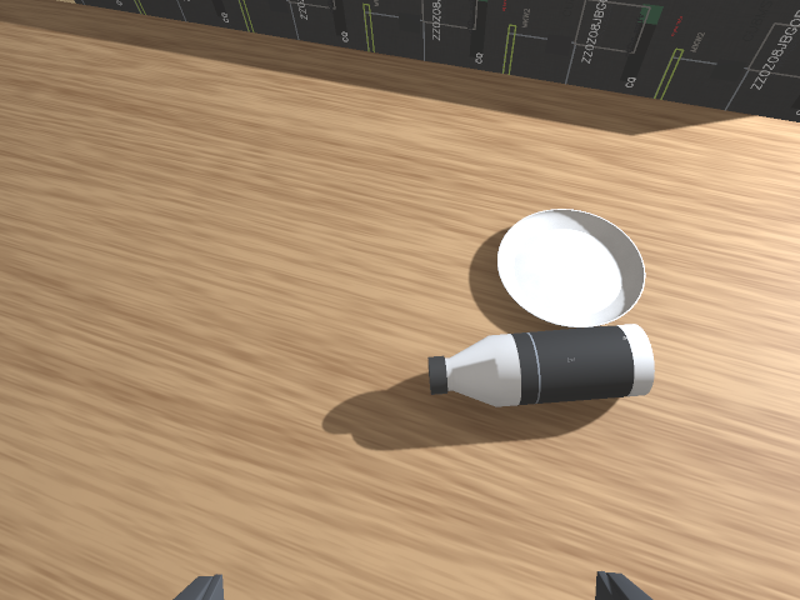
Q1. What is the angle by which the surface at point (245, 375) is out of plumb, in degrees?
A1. 90°

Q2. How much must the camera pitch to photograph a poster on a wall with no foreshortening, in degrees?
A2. 59°

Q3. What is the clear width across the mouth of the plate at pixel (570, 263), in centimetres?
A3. 13 cm

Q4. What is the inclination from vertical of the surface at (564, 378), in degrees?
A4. 47°

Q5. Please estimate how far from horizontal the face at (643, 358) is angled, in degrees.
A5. 21°

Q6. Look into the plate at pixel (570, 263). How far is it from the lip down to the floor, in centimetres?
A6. 1 cm

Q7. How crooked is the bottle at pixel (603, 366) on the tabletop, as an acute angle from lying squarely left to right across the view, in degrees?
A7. 4°

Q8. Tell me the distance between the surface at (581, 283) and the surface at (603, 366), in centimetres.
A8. 12 cm

